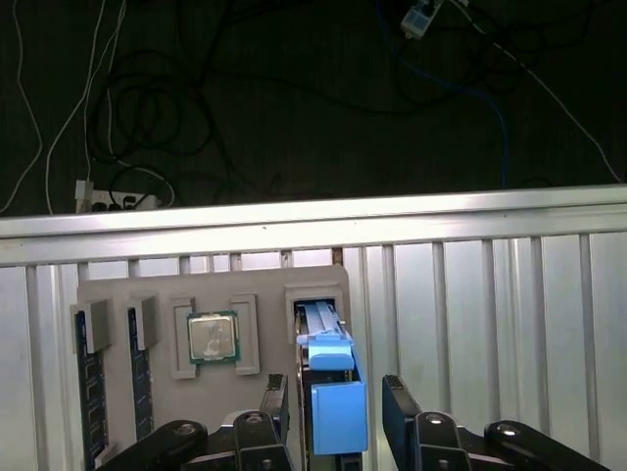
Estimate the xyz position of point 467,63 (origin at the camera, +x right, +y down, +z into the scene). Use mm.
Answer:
(464, -532, 1153)

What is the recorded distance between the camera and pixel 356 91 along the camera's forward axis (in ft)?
3.76

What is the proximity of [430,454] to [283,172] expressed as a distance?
1.08 metres

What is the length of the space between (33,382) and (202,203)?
0.87m

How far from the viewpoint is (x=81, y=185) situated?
1.10 m

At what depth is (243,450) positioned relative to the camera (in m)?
0.09

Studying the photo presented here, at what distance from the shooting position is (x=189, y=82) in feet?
3.73

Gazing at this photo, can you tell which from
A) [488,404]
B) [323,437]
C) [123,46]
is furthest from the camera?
[123,46]

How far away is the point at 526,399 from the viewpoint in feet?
1.02

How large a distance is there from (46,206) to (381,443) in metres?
1.20

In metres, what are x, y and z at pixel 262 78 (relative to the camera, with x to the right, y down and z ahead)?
(-0.151, -0.475, 1.137)

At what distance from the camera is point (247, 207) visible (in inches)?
11.96

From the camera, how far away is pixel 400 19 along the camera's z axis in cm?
114.3

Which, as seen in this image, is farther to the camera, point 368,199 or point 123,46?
point 123,46

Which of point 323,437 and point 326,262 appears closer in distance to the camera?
point 323,437

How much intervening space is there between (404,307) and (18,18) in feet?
4.74

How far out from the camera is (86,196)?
3.630 ft

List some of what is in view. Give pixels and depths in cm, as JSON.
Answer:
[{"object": "disk", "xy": [333, 393], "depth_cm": 14.6}, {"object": "processor", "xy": [213, 339], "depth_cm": 28.4}]
